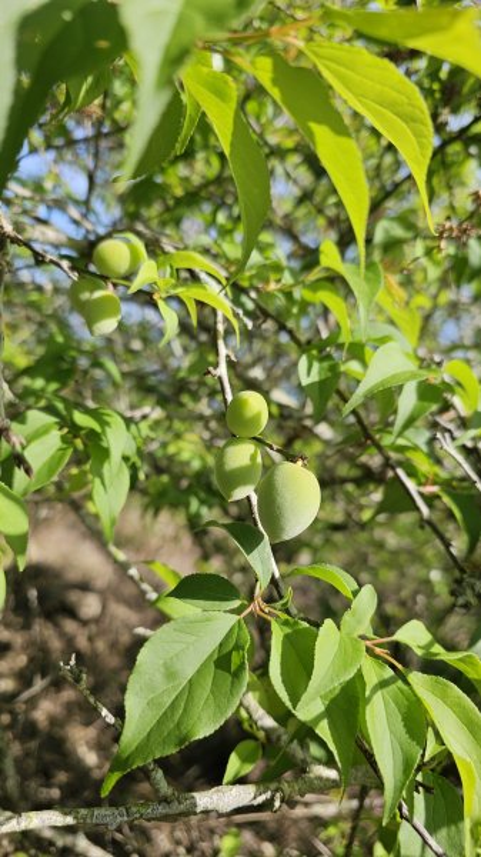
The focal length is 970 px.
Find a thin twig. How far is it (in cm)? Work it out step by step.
Location: (227, 399)
Endpoints: (216, 313), (279, 596)
Apparent span = sqrt((279 - 216)^2 + (596 - 313)^2) = 290 px
Actual span ≈ 11.0 cm
Depth = focal length * actual span / apparent span = 970 * 11.0 / 290 = 36.8 cm
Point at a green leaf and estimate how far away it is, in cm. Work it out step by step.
Location: (319, 132)
Endpoints: (273, 54), (363, 264)
Apparent span = sqrt((363 - 273)^2 + (264 - 54)^2) = 228 px
Actual span ≈ 5.8 cm
Depth = focal length * actual span / apparent span = 970 * 5.8 / 228 = 24.7 cm
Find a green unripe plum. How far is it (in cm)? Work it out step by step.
Location: (287, 500)
Endpoints: (279, 540), (296, 464)
Apparent span = sqrt((296 - 279)^2 + (540 - 464)^2) = 78 px
Actual span ≈ 2.7 cm
Depth = focal length * actual span / apparent span = 970 * 2.7 / 78 = 33.6 cm
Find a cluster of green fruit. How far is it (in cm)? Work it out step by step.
Location: (279, 482)
Endpoints: (227, 406), (299, 533)
Apparent span = sqrt((299 - 227)^2 + (533 - 406)^2) = 146 px
Actual span ≈ 5.0 cm
Depth = focal length * actual span / apparent span = 970 * 5.0 / 146 = 33.2 cm
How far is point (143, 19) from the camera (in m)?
0.20
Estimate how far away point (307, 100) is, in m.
0.24
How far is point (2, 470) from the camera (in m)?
0.42
